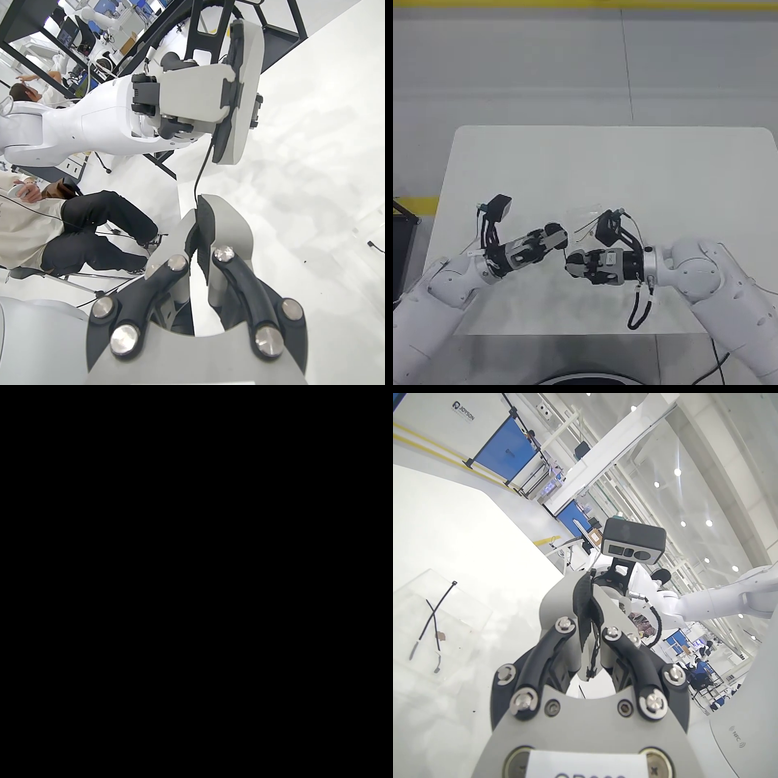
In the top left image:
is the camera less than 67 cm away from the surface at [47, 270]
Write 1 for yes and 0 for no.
0
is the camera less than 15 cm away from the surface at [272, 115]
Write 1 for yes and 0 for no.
0
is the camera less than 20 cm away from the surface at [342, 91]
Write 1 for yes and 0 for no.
0
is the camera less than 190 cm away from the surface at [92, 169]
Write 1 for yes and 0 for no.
0
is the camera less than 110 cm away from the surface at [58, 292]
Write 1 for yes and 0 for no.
0
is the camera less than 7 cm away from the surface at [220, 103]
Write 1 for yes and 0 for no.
0
